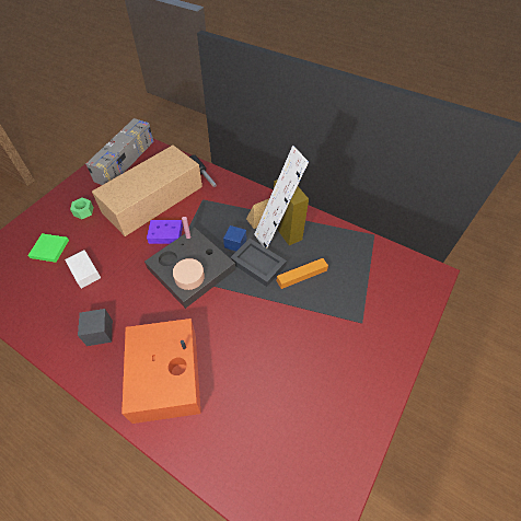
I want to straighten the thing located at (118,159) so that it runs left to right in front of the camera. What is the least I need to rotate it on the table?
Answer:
65°
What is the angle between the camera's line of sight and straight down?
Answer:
35°
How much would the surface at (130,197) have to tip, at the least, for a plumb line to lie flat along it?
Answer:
89°
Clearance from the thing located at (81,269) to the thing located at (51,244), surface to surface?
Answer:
3 centimeters
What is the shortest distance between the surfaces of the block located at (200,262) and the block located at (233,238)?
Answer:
2 centimeters
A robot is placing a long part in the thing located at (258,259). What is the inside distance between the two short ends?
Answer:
7 centimeters
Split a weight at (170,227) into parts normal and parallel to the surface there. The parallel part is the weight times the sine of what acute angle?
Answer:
1°
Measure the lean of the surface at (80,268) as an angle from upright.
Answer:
90°
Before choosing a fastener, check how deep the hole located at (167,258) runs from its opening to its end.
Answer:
1 centimeter
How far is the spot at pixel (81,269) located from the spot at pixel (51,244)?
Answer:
11 centimeters
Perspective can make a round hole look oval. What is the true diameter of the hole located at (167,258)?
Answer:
3 centimeters
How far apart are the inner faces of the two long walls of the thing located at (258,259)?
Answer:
4 centimeters
